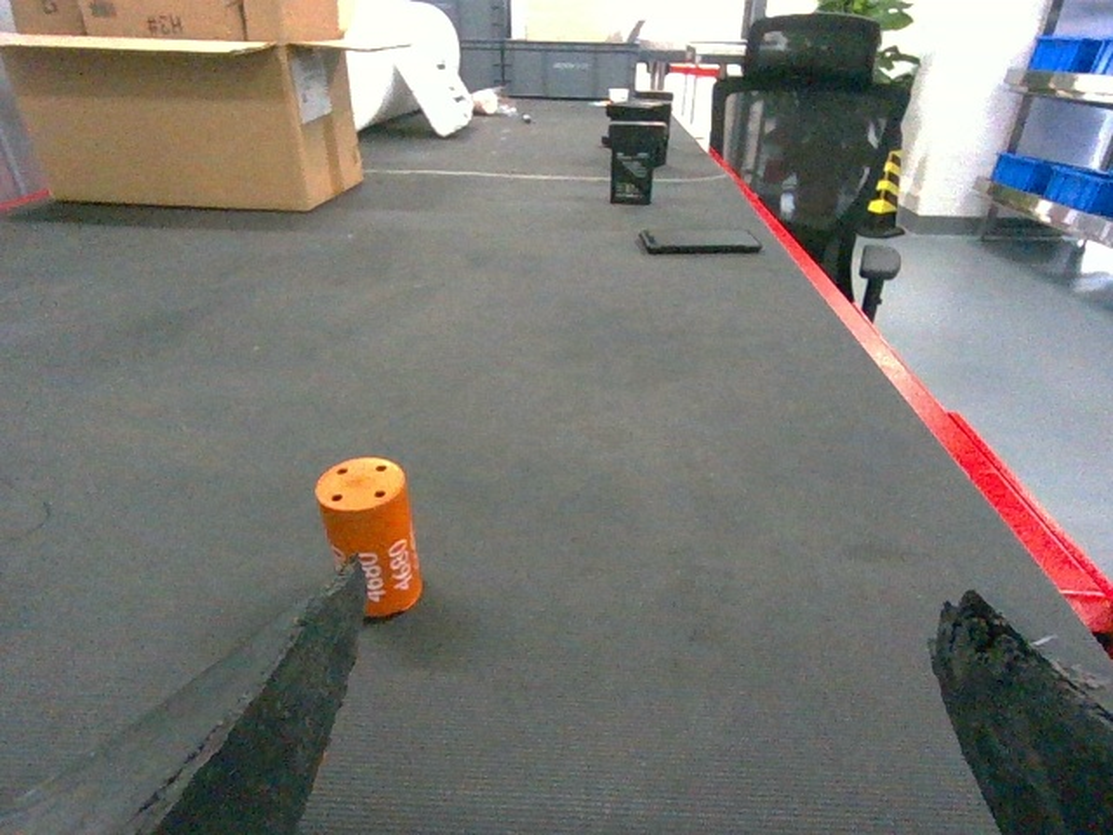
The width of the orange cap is 41mm.
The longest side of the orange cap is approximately 88mm.
